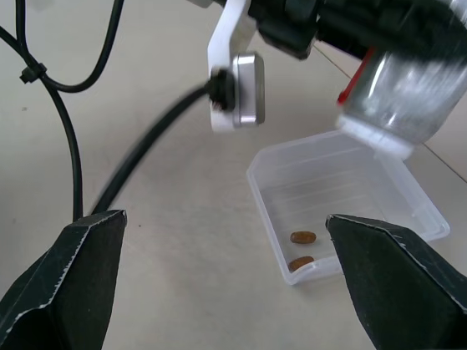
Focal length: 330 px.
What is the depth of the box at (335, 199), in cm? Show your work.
Real size: about 12.4 cm
Edges: (264, 224), (411, 173)
Size in the image = sqrt((411 - 264)^2 + (224 - 173)^2) = 156 px
Distance = focal length * real size / size in the image = 330 * 12.4 / 156 = 26.2 cm
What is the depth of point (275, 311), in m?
0.223
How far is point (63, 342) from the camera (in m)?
0.062
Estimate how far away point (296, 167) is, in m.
0.287
